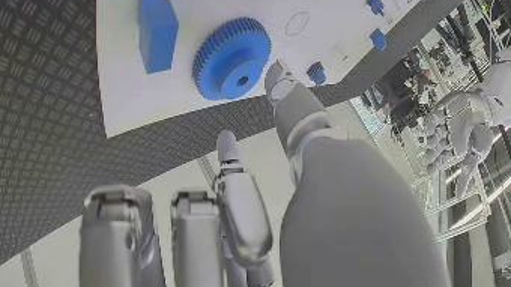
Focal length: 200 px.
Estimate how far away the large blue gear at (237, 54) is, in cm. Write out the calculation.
Physical span ≈ 5.5 cm
Edge pixels: (200, 92), (264, 28)
Span in pixels = √((264 − 200)² + (92 − 28)²) = 91 px
Depth = focal length × physical span ÷ span in pixels = 200 × 5.5 ÷ 91 = 12.1 cm
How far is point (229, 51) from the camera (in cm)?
11.7
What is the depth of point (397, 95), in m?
1.579
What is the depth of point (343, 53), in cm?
26.4
